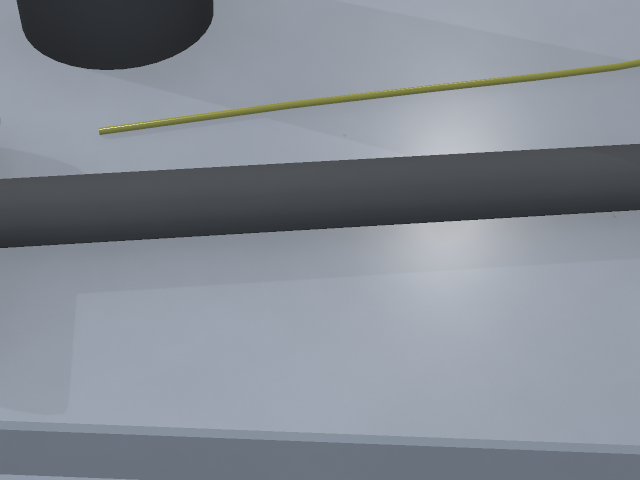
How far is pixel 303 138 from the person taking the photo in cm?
45.6

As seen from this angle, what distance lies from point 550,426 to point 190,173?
15.3cm

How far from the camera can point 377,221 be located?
0.409 meters

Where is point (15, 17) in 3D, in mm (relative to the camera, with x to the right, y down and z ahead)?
(-140, -102, 514)

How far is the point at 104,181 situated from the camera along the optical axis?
0.399m

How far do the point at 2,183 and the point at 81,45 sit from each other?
0.104 m

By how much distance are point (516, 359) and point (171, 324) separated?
4.65 inches

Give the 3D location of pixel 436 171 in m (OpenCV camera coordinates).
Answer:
(0.042, -0.025, 0.405)

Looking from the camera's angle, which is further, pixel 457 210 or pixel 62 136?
pixel 62 136

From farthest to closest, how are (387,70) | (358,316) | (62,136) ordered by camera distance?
(387,70)
(62,136)
(358,316)

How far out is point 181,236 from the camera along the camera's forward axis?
408 millimetres

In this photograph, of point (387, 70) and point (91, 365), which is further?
point (387, 70)

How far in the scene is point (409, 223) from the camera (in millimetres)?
416

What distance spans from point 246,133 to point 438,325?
12.4 cm

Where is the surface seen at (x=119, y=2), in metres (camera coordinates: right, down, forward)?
(-0.083, -0.098, 0.464)

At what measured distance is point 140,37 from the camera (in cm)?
47.9

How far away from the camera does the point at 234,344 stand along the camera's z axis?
38.0 centimetres

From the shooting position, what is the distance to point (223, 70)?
1.600ft

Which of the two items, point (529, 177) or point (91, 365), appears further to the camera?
point (529, 177)

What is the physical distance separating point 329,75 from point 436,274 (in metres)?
0.124

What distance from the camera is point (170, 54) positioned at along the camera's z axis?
0.493 m

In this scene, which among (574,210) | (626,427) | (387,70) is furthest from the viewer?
(387,70)

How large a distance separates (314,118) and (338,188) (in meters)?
0.072
